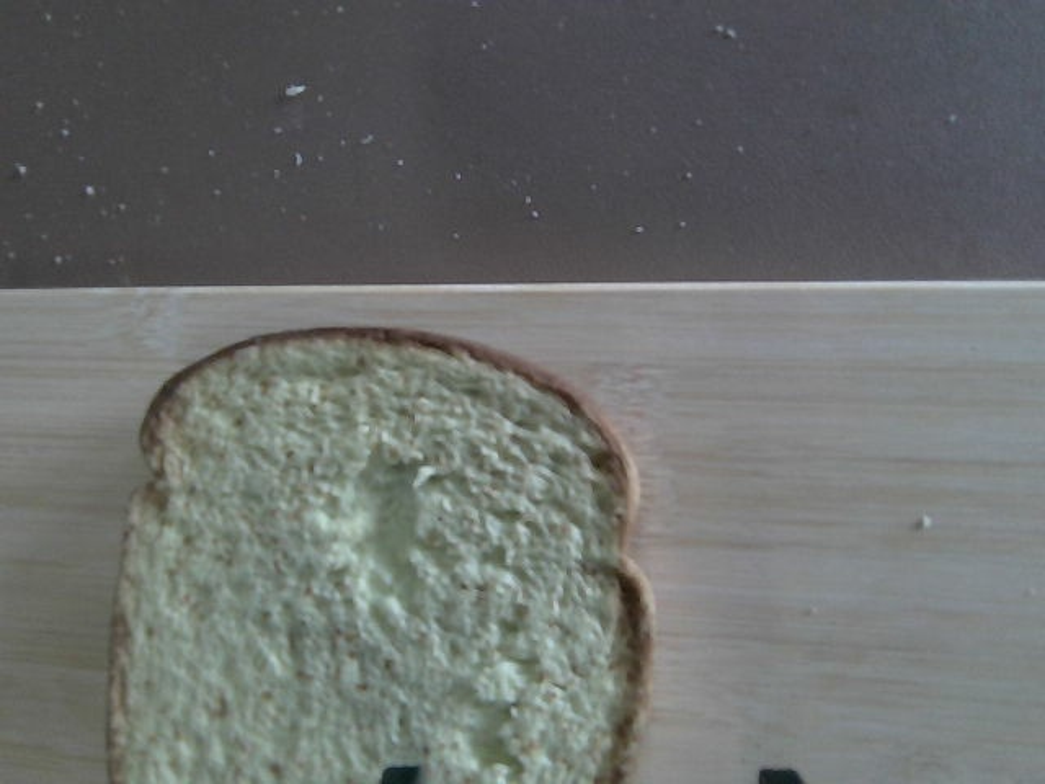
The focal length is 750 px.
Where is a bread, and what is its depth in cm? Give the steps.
Location: (379, 575)
Edges: (123, 556), (626, 556)
Size in the image = 626 − 123 = 503 px
Real size ≈ 10.6 cm
Depth = focal length × real size / size in the image = 750 × 10.6 / 503 = 15.8 cm
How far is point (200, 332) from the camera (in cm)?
17.7
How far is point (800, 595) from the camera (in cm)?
15.8
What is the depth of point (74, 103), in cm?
19.8
